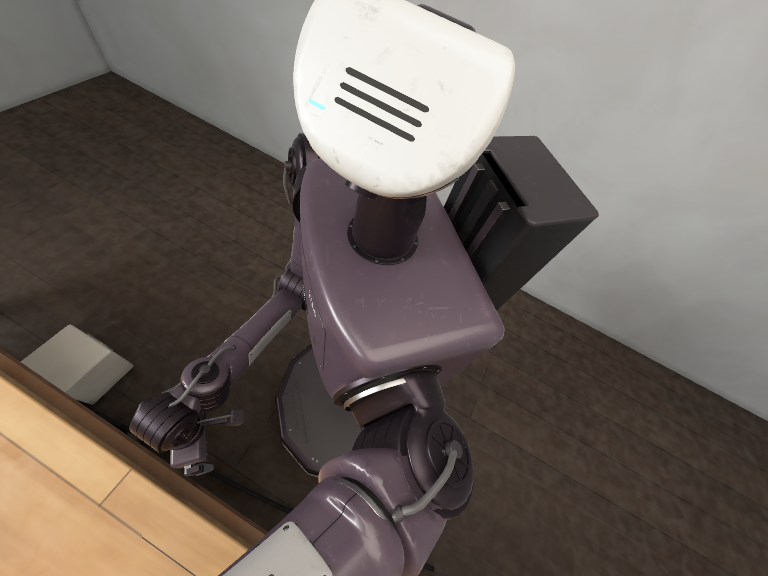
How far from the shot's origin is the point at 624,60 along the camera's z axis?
98.0 cm

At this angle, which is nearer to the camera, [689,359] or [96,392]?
[96,392]

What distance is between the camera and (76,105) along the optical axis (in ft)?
6.472

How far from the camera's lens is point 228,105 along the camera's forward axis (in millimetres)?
1916

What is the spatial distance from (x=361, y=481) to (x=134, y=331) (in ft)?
4.986

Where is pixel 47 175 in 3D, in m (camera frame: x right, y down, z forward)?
(-1.785, -0.597, 1.670)

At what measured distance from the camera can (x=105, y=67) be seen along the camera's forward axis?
2166 millimetres

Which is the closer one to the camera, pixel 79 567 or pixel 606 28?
pixel 79 567

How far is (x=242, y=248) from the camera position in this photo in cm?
166.2

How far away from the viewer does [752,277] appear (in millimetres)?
1248

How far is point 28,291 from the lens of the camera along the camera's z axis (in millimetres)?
1353

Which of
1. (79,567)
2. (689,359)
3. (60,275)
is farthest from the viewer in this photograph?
(689,359)

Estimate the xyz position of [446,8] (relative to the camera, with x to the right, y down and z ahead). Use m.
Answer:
(0.217, -0.971, 1.093)

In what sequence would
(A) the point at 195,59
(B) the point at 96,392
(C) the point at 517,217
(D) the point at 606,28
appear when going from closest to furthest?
(C) the point at 517,217 → (D) the point at 606,28 → (B) the point at 96,392 → (A) the point at 195,59

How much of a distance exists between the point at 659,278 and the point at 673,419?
778 mm

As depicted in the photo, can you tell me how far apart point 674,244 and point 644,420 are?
89.9 cm

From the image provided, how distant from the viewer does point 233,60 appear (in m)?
1.664

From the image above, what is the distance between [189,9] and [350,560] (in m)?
2.282

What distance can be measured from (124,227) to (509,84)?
200.4 cm

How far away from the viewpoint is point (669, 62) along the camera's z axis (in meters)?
0.939

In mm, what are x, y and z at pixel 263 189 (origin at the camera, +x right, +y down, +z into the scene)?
(-728, -595, 1902)

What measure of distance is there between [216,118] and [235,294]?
1.307 m

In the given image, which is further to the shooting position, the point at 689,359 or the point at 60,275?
the point at 689,359
